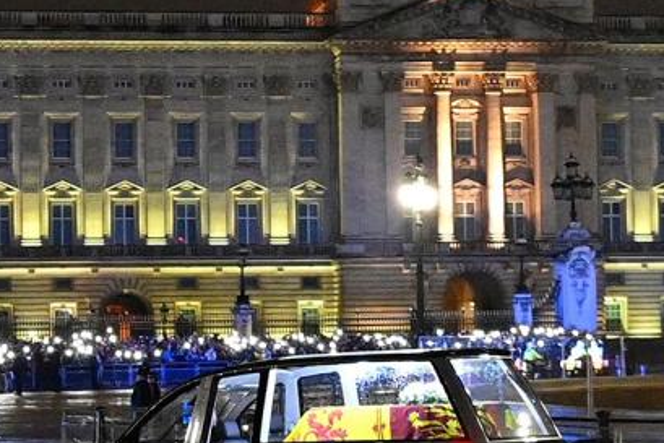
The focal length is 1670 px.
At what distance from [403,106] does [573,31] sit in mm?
8759

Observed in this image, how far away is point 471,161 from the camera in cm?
7957

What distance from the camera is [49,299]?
251ft

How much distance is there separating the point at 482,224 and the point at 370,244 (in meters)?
5.64

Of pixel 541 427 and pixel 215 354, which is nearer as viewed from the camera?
pixel 541 427

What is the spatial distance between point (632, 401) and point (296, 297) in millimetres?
49579

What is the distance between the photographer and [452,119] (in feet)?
260

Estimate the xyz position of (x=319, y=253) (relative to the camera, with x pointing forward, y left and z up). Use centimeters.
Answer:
(7805, 61, -152)

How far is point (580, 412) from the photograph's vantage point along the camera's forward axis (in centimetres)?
2157

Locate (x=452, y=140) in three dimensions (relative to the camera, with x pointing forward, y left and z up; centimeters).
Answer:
(7907, -568, 382)

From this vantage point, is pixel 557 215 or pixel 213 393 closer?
pixel 213 393

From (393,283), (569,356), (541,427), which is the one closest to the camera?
(541,427)

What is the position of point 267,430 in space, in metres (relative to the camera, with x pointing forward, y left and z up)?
(13.57, 0.53, -1.71)

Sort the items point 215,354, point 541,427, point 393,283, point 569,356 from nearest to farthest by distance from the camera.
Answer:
point 541,427 → point 569,356 → point 215,354 → point 393,283

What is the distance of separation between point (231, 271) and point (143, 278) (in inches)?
160

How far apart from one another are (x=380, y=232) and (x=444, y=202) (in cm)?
329

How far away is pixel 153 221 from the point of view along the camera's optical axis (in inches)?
3086

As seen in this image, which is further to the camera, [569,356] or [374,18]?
[374,18]

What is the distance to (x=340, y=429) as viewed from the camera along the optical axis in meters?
13.2

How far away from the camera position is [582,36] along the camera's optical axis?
79.1 meters

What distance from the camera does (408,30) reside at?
78.1m

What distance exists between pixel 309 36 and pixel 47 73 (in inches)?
486

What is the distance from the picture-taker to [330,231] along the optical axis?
7874cm
